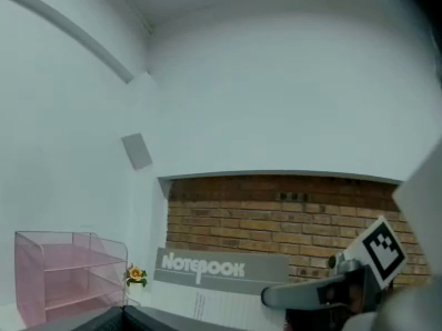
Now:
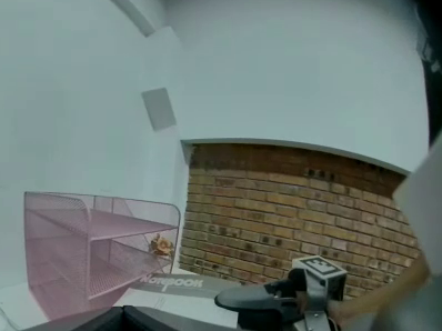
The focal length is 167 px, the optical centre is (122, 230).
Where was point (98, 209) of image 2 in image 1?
[76, 245]
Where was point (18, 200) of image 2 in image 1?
[10, 237]
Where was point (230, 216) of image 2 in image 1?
[206, 243]
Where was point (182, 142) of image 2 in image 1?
[159, 179]
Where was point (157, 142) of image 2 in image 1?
[136, 180]
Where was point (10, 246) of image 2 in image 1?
[4, 272]
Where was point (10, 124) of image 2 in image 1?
[5, 177]
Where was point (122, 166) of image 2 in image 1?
[102, 204]
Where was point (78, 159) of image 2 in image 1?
[61, 202]
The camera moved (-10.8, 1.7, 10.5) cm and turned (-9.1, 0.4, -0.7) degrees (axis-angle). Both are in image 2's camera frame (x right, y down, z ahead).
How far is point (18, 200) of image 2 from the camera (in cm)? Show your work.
Match in image 1: (10, 237)
Lens distortion: too large to triangulate
Depth: about 41.7 cm
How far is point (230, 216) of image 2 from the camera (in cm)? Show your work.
Match in image 1: (206, 243)
Lens distortion: too large to triangulate
Depth: about 85.8 cm
